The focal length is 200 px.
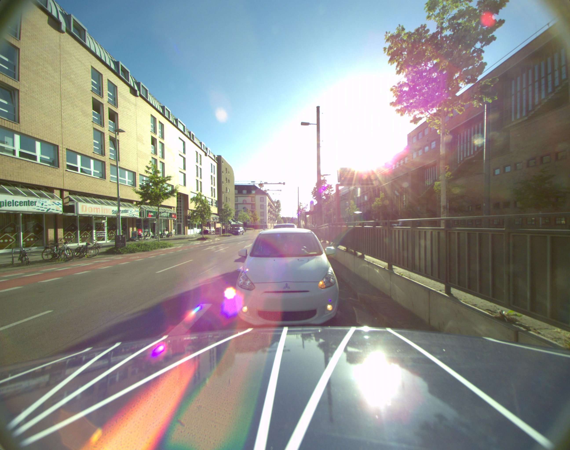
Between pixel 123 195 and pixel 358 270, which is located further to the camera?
pixel 123 195

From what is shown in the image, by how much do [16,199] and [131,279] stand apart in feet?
43.4

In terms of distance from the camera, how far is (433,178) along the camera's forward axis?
38.5 metres

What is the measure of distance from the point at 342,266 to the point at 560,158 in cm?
3217

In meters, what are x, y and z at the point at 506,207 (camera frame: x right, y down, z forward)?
(27.19, -2.36, 24.65)

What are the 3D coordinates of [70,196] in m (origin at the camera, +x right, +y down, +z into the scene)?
(-17.61, -2.49, 16.37)

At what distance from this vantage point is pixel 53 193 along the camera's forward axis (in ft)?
49.6

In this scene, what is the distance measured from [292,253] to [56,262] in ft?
46.2

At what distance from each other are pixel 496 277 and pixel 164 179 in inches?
834

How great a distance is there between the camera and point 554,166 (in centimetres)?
2013

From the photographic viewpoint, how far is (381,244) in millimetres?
4203

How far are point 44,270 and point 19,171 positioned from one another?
912 cm

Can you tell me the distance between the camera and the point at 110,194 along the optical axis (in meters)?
19.8

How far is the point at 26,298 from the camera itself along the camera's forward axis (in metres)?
5.31

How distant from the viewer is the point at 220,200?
5157 centimetres

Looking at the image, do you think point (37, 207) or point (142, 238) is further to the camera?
point (142, 238)

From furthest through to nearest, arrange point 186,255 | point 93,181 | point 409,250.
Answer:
point 93,181
point 186,255
point 409,250

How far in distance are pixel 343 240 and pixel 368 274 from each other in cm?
266

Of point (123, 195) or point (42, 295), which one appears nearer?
point (42, 295)

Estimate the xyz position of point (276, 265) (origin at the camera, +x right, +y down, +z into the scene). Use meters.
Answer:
(-0.17, 0.68, 3.50)

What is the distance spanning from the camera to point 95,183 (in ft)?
60.0

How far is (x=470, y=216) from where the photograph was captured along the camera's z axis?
29437 mm

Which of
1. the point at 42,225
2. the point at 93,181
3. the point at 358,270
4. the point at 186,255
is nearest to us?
the point at 358,270
